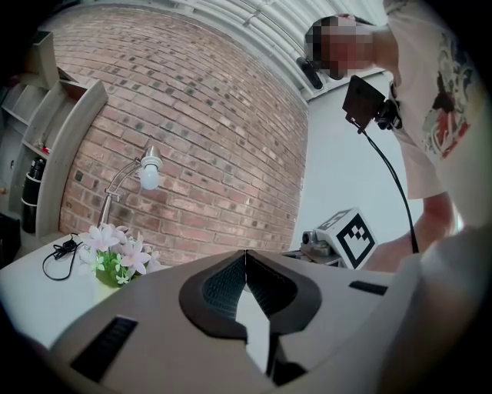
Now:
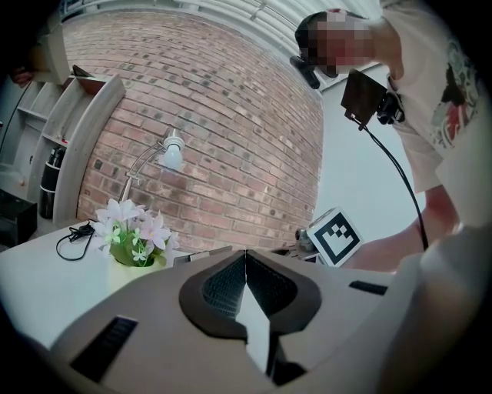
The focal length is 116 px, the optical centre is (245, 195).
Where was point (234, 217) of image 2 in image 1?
[216, 230]
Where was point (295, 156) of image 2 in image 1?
[278, 167]
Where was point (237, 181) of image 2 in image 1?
[219, 194]
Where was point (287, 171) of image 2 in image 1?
[270, 182]
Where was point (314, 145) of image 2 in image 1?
[297, 155]
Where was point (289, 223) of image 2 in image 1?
[271, 233]
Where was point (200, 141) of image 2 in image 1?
[181, 154]
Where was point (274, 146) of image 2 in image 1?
[257, 158]
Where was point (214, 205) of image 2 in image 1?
[195, 218]
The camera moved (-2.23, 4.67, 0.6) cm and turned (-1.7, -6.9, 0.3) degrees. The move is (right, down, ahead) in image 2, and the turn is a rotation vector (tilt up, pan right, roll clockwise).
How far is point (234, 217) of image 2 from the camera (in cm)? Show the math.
Same point in image 1: (216, 230)
Lens distortion: small
Corrected for the turn = (216, 230) rotated by (1.7, 6.9, -0.3) degrees = (231, 226)
Shift in y = 226 − 217 = 9 px, too small to triangulate
Estimated depth ≈ 55.5 cm
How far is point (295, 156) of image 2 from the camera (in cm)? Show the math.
Same point in image 1: (278, 167)
Lens distortion: small
Corrected for the turn = (278, 167) rotated by (1.7, 6.9, -0.3) degrees = (294, 162)
Shift in y = 162 − 156 = 6 px, too small to triangulate
Estimated depth ≈ 75.1 cm
